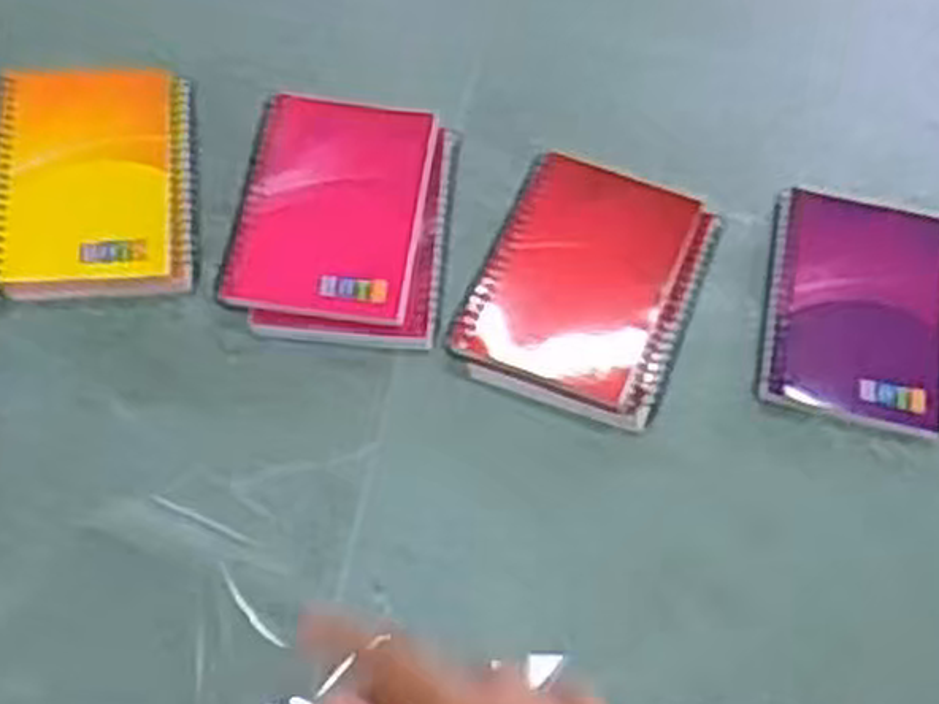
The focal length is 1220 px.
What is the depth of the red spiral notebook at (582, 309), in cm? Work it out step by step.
Edge pixels: (626, 174), (544, 403)
True span ≈ 11.3 cm
Span in the image = √((626 - 544)² + (403 - 174)²) = 243 px
Distance = focal length · true span / span in the image = 1220 · 11.3 / 243 = 56.7 cm
